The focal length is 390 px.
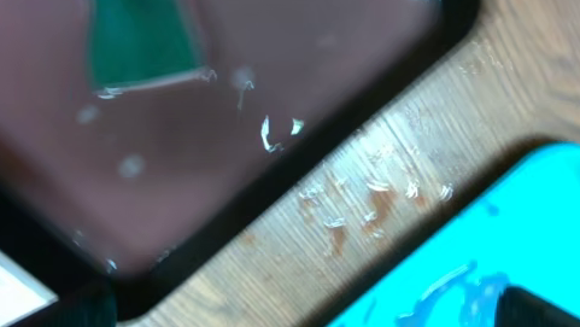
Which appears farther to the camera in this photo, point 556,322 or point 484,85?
point 484,85

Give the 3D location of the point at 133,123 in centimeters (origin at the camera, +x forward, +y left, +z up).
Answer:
(21.8, 8.6, 2.2)

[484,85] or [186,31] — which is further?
[484,85]

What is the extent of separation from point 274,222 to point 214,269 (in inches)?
1.89

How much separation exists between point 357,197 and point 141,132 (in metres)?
0.14

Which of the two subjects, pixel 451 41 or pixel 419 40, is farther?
pixel 419 40

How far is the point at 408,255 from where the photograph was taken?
27.2 centimetres

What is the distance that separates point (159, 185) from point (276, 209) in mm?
71

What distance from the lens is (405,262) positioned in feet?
0.86

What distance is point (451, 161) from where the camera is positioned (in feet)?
0.86

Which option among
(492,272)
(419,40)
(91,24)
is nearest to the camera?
(91,24)

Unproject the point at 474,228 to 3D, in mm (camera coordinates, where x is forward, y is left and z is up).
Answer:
(270, -130, -46)

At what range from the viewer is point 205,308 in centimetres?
25.4

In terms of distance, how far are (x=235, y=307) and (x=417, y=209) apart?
0.14m

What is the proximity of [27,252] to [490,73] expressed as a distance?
0.948 ft

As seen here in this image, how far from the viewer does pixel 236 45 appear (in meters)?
0.22

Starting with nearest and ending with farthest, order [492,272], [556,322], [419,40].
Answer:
[556,322]
[419,40]
[492,272]

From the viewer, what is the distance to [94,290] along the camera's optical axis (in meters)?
0.09

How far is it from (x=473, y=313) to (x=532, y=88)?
16.8cm

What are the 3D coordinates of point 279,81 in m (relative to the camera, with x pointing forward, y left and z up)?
(0.227, 0.006, 0.047)

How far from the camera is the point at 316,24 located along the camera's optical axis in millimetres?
223

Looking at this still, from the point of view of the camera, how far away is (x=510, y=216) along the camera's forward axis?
0.897ft

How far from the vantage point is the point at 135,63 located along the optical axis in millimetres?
188
